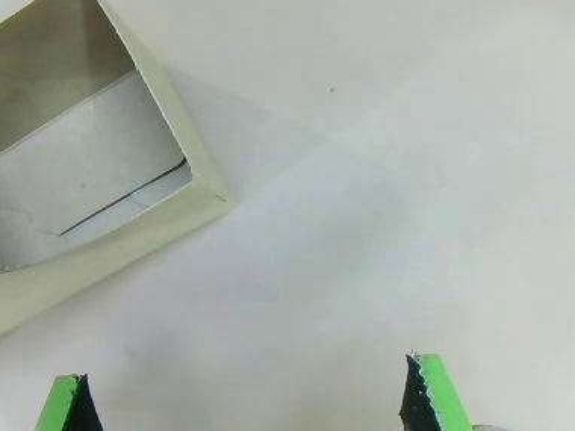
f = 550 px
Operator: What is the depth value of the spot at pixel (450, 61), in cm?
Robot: roughly 24.5 cm
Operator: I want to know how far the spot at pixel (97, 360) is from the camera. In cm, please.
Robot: roughly 23.8 cm
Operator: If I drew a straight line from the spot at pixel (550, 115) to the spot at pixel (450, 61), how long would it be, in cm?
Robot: roughly 5.5 cm
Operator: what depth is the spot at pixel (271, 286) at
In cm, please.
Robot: roughly 23.8 cm
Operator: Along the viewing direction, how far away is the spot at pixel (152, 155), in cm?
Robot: roughly 24.7 cm
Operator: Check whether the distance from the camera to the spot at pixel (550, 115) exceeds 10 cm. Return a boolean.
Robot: true
